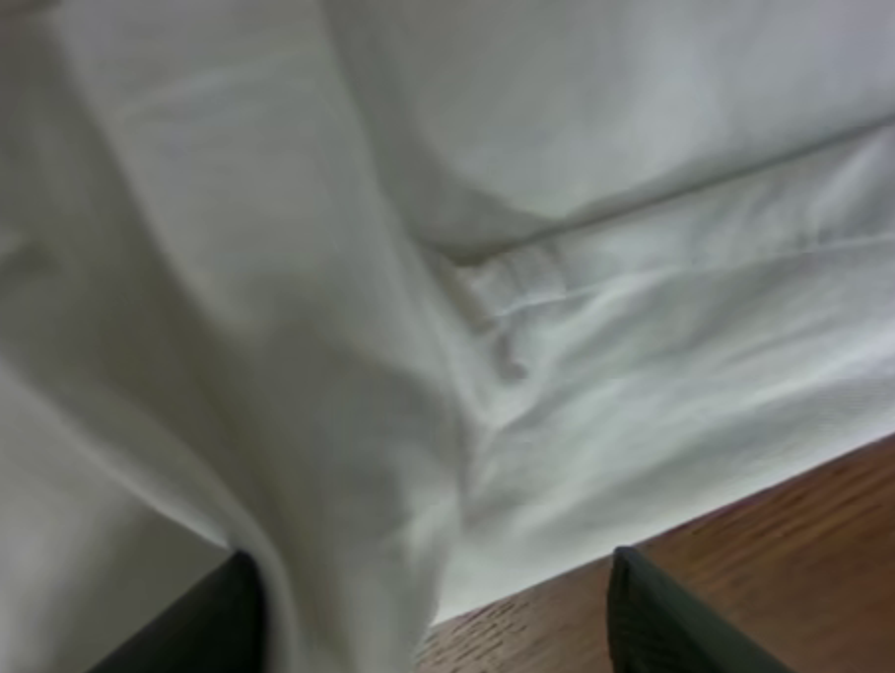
Q: Report fingertip-to-creased t-shirt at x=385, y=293 range. Round it.
A: Roughly 2 inches.
